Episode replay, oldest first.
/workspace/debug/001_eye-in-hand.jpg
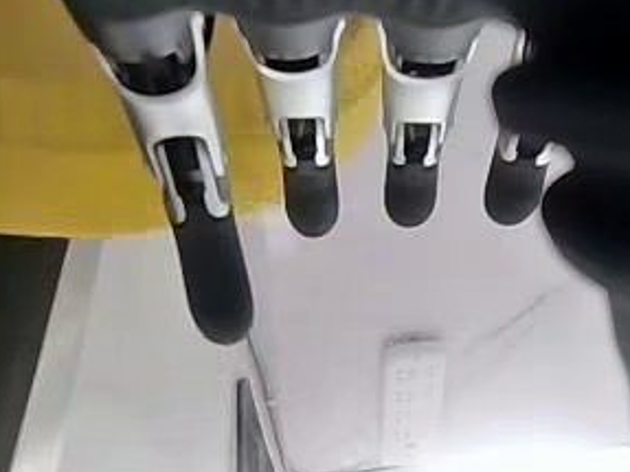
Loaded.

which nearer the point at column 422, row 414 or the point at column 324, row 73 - The point at column 324, row 73
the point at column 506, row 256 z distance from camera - 28.9 inches
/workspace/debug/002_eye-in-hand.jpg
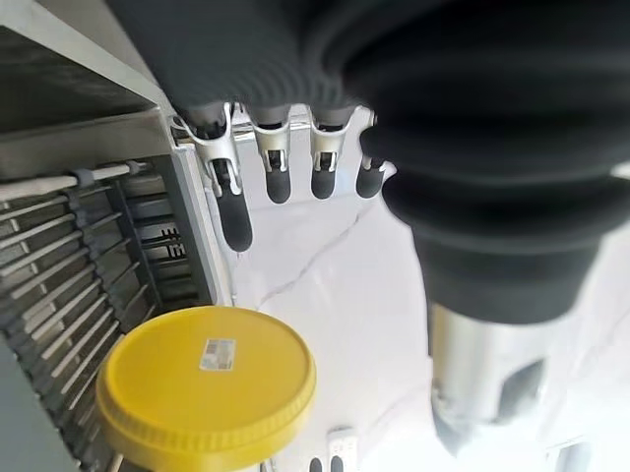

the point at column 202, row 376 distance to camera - 10.0 inches
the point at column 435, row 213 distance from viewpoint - 2.6 inches
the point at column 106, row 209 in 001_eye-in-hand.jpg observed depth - 6.7 inches
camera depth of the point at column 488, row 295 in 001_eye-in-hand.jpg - 30.2 inches
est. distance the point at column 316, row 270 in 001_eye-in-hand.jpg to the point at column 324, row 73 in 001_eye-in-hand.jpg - 23.7 inches
